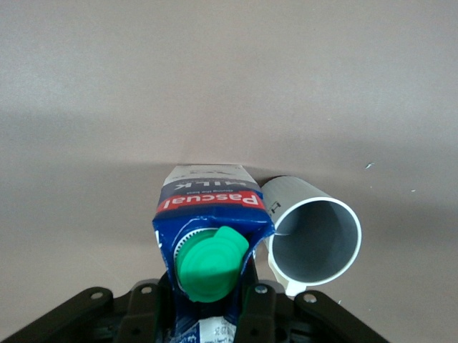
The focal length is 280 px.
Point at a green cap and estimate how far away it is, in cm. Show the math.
Position in the image: (212, 264)
Opposite edges: (196, 301), (220, 228)
Span in pixels = sqrt((220 - 196)^2 + (301 - 228)^2) = 77 px
Actual span: about 3.3 cm
Depth = focal length * actual span / span in pixels = 280 * 3.3 / 77 = 12.0 cm
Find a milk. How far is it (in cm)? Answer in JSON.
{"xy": [207, 214], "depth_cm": 13.0}
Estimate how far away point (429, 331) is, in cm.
38.5
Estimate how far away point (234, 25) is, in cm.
27.9
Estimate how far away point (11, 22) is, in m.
0.261
